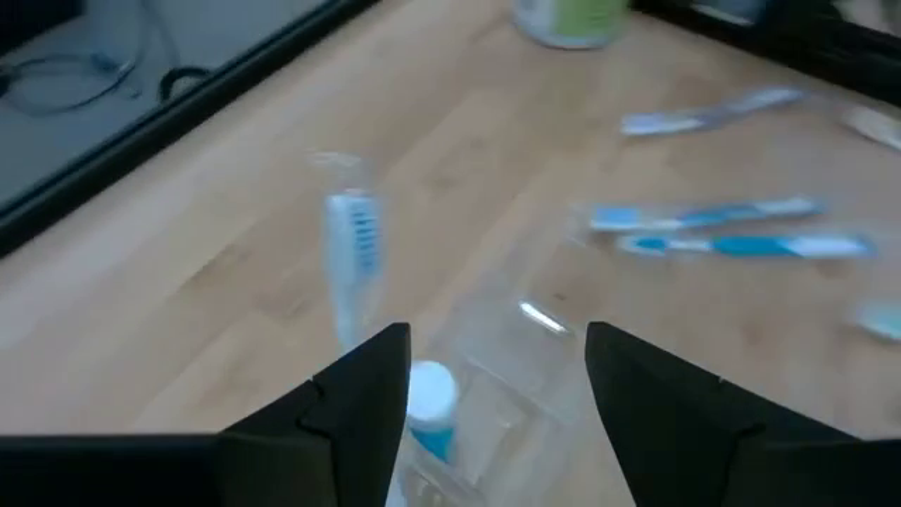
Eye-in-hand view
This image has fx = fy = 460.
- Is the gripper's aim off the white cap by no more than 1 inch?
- no
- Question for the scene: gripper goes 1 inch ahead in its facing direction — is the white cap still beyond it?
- yes
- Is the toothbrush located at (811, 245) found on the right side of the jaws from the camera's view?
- yes
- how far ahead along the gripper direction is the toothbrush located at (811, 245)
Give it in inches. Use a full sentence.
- The fingertips would come level with the toothbrush located at (811, 245) after a forward move of 8.1 inches.
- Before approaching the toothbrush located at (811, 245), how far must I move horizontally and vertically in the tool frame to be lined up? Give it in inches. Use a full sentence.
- Move the gripper 9.5 inches to the right and 1.8 inches down.
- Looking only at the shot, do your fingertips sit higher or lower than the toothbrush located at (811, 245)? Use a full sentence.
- In the shot, the fingertips appear lower than the toothbrush located at (811, 245).
